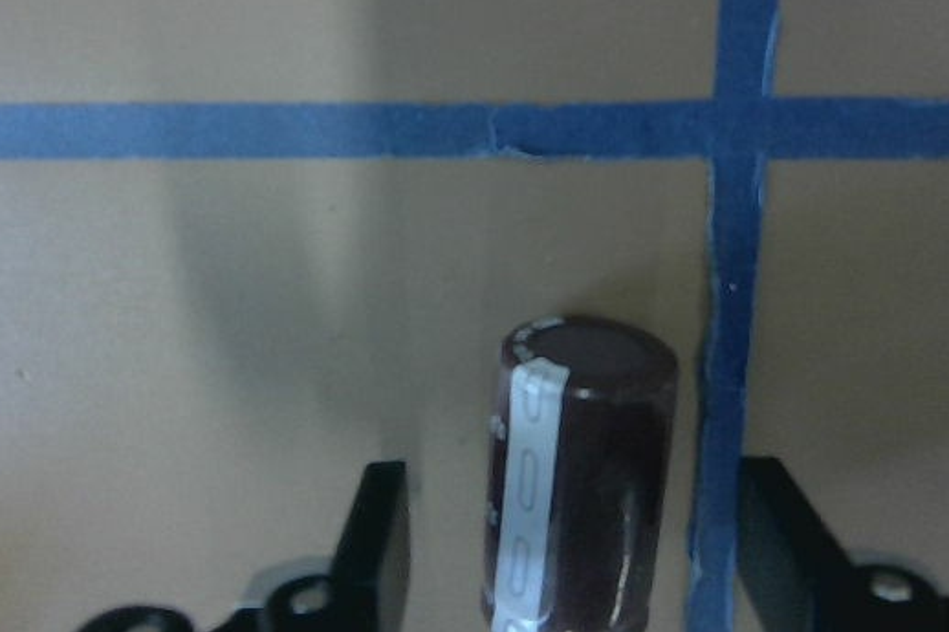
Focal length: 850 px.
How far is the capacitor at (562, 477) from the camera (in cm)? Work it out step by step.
Actual size ≈ 2.9 cm
Endpoints: (489, 472), (664, 485)
Apparent size = √((664 − 489)² + (485 − 472)²) = 175 px
Distance = focal length × actual size / apparent size = 850 × 2.9 / 175 = 14.1 cm
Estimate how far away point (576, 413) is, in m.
0.13
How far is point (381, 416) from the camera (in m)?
0.16
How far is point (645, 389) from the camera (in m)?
0.13
